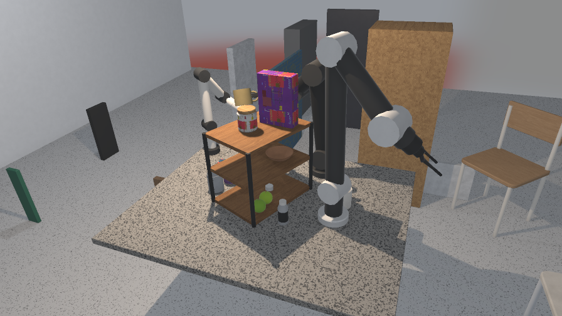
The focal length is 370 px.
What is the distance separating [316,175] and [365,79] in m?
0.786

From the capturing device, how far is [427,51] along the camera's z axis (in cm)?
246.7

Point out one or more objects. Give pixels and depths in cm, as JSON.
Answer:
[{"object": "jar", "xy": [247, 118], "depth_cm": 149.9}, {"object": "box", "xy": [278, 98], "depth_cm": 152.1}, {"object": "bottle", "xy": [283, 212], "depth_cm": 151.1}, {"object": "bowl", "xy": [279, 153], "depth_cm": 170.6}]

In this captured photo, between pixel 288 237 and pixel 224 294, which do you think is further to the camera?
pixel 224 294

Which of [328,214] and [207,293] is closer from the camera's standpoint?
[328,214]

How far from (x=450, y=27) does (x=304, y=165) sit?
1.477 meters

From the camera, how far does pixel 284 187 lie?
1.767 metres

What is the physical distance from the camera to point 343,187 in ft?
4.783

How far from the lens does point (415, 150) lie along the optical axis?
1128 mm

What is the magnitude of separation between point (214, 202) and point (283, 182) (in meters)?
0.348

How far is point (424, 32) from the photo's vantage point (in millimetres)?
2422

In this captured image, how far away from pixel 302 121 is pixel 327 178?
308 millimetres

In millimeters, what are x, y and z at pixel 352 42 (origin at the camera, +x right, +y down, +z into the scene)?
(238, -381, 1225)

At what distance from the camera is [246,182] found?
59.25 inches

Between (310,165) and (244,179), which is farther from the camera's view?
(310,165)

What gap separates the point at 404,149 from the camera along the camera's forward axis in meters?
1.139

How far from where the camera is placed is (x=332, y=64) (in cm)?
121.3

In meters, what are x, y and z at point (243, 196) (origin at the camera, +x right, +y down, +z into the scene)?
(-0.175, 0.178, 1.709)
